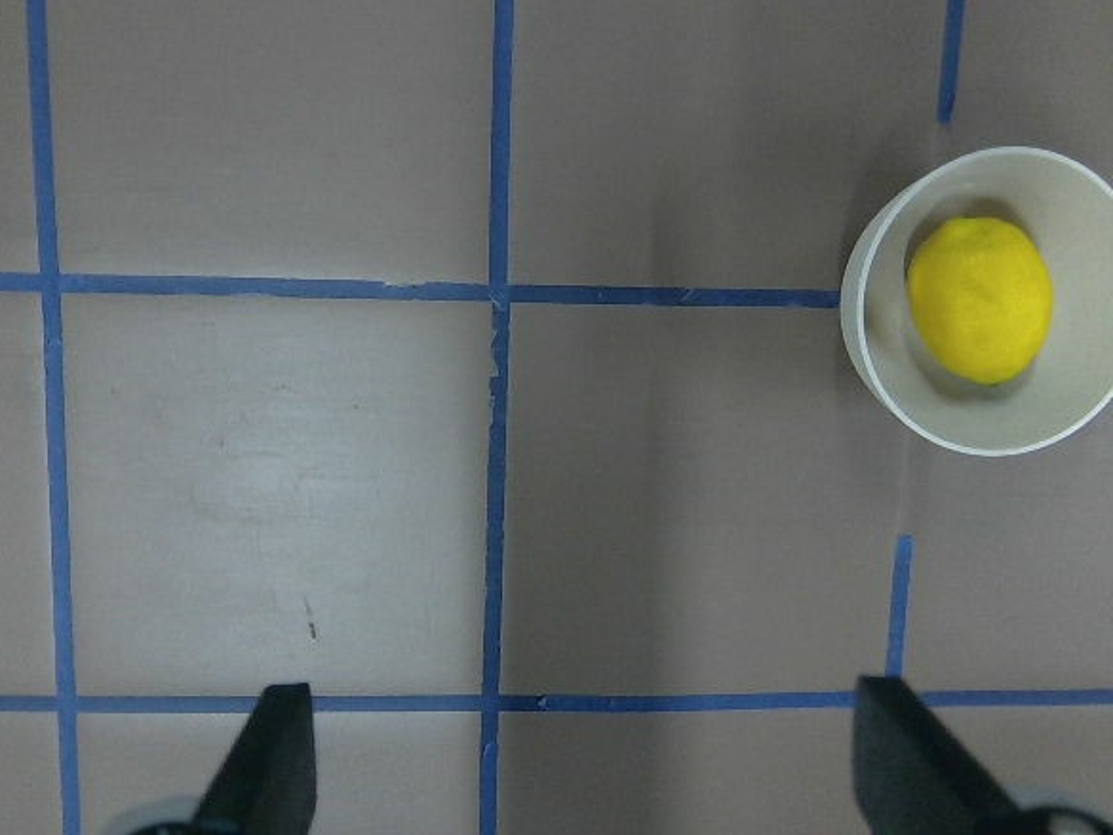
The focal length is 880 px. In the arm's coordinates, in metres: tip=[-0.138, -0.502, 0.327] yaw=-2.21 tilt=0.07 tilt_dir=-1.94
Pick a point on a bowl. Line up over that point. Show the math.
Bowl: at (1039, 189)
Where the gripper would land: (497, 429)
Gap right in the image ≈ 0.277 m
Gap up in the image ≈ 0.122 m
Image right, in the arm's axes = (cos(yaw), sin(yaw)) = (cos(-2.21), sin(-2.21)) = (-0.597, -0.803)
Image up, in the arm's axes = (-sin(yaw), cos(yaw)) = (0.803, -0.597)
Move = gap right · image right + gap up · image up = 0.277 · (-0.597, -0.803) + 0.122 · (0.803, -0.597) = (-0.067, -0.295) m
Target = tip + move = (-0.138, -0.502) + (-0.067, -0.295) = (-0.205, -0.797) m
Length of the move = √((-0.067)² + (-0.295)²) = 0.303 m
Lined up to begin with (within 0.02 m)? 0.303 ≥ 0.02, so no
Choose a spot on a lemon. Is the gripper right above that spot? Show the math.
Lemon: at (980, 288)
Where the gripper would land: (497, 429)
Gap right in the image ≈ 0.244 m
Gap up in the image ≈ 0.073 m
Image right, in the arm's axes = (cos(yaw), sin(yaw)) = (cos(-2.21), sin(-2.21)) = (-0.597, -0.803)
Image up, in the arm's axes = (-sin(yaw), cos(yaw)) = (0.803, -0.597)
Move = gap right · image right + gap up · image up = 0.244 · (-0.597, -0.803) + 0.073 · (0.803, -0.597) = (-0.087, -0.240) m
Target = tip + move = (-0.138, -0.502) + (-0.087, -0.240) = (-0.225, -0.742) m
Length of the move = √((-0.087)² + (-0.240)²) = 0.255 m
Lined up (within 0.02 m)? 0.255 ≥ 0.02, so no
